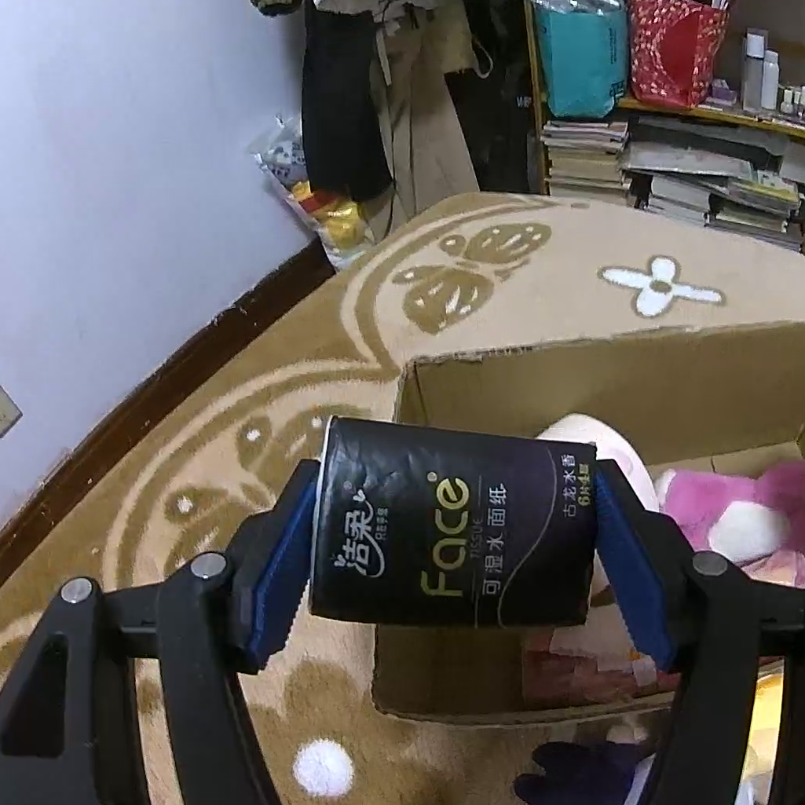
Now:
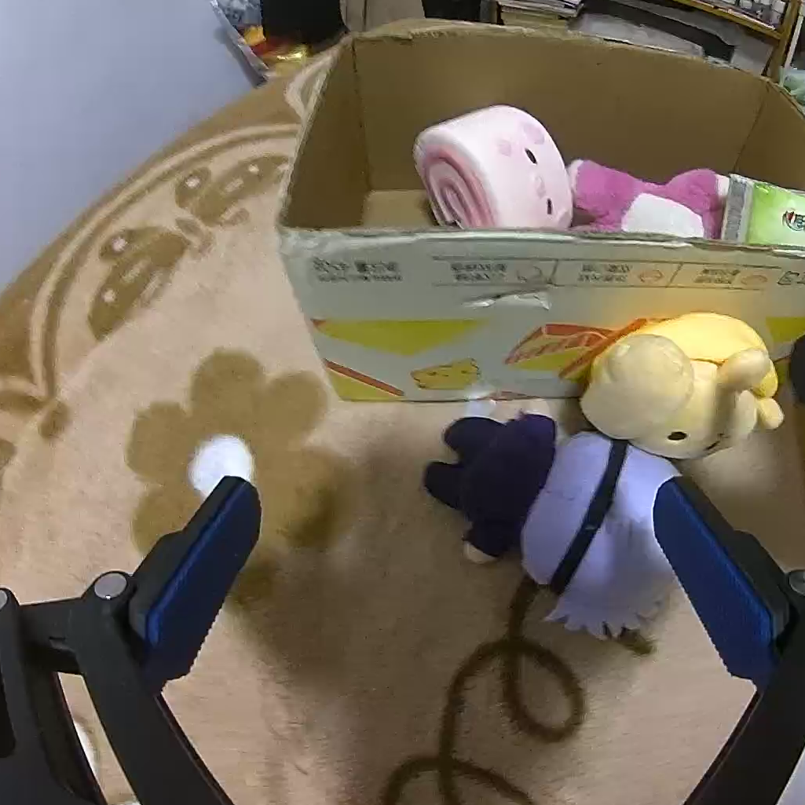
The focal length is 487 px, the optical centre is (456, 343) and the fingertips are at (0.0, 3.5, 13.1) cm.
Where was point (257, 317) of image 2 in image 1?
[342, 629]
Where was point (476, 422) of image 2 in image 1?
[563, 752]
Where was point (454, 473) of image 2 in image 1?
[542, 790]
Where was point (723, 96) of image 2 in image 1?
out of view
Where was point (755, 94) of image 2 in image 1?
out of view
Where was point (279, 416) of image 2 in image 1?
[374, 729]
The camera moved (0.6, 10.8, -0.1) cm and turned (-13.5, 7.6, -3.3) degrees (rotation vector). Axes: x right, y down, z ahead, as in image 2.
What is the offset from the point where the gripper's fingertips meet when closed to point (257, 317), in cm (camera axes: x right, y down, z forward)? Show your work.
In image 1: (342, 629)
Lens distortion: too large to triangulate
Estimated depth ≈ 24.5 cm
Right of the camera ≈ -10.6 cm
Down from the camera ≈ -1.4 cm
Offset = (right, down, depth) − fingertips = (-10.6, -1.4, 24.5) − (0.0, 3.5, 13.1) = (-10.6, -4.9, 11.4) cm
Would closing now pinch that exact spot? no
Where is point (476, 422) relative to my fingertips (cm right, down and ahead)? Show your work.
In image 1: (563, 752)
Lens distortion: too large to triangulate
Estimated depth ≈ 19.8 cm
Right of the camera = (x − centre x) × depth ÷ focal length = (476 − 456) × 19.8 ÷ 487 = 0.8 cm
Down from the camera = (y − centre y) × depth ÷ focal length = (422 − 343) × 19.8 ÷ 487 = 3.2 cm
Offset = (right, down, depth) − fingertips = (0.8, 3.2, 19.8) − (0.0, 3.5, 13.1) = (0.8, -0.3, 6.7) cm
Would closing now pinch that exact spot? no
